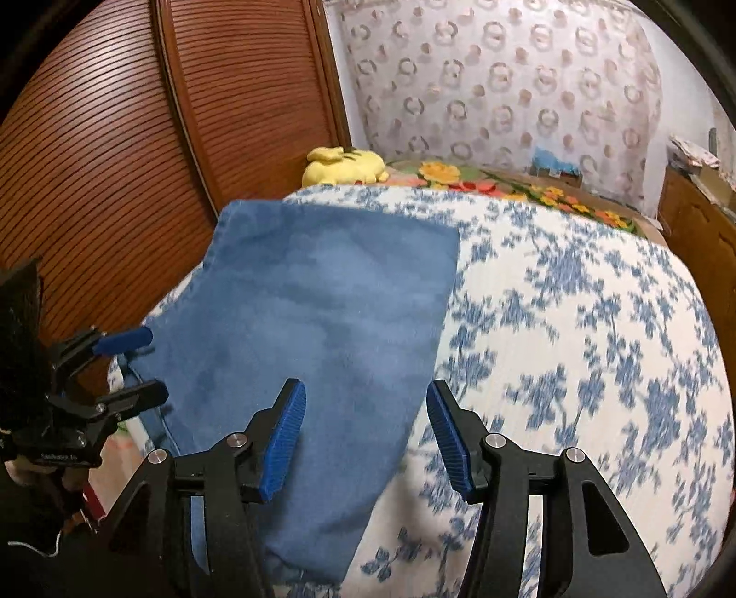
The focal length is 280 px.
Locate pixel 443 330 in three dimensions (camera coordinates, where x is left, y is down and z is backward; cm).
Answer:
(-5.8, 1.1, -21.8)

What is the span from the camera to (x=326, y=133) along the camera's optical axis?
3.507ft

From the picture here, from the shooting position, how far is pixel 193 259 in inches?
30.60

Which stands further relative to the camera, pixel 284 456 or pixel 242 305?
pixel 242 305

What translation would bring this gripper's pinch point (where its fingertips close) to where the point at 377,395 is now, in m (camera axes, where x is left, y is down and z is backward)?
(-0.006, 0.013, -0.049)

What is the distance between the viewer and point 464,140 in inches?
63.00

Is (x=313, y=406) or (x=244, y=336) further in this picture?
(x=244, y=336)

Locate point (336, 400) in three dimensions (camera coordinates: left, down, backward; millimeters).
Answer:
(19, 53, -178)

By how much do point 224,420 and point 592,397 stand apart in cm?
25.7

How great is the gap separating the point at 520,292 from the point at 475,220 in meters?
0.133

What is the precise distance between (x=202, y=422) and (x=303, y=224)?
20.7 cm

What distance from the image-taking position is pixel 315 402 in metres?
0.177

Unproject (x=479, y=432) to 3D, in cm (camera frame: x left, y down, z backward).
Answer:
(-3.6, 3.7, -8.4)

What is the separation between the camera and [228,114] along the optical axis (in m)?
0.670

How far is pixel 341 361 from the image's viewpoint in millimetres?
196

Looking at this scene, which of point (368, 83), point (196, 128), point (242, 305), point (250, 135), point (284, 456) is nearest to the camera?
point (284, 456)

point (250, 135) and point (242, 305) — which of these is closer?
point (242, 305)

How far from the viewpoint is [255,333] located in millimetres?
222

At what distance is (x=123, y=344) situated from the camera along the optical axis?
195 mm

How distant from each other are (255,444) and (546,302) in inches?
9.51

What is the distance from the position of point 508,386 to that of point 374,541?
0.129 metres

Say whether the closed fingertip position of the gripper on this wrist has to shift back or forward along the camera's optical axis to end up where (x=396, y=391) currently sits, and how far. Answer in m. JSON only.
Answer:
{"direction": "forward", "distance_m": 0.051}

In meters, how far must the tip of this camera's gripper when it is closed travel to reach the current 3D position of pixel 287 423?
0.044

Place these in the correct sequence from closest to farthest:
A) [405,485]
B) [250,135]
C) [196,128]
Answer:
1. [405,485]
2. [196,128]
3. [250,135]

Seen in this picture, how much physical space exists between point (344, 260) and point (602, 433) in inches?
9.86

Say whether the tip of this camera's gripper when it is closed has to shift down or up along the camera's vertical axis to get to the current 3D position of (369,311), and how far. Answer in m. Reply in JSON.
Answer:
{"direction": "up", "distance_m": 0.040}

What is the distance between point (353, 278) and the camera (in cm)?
24.4
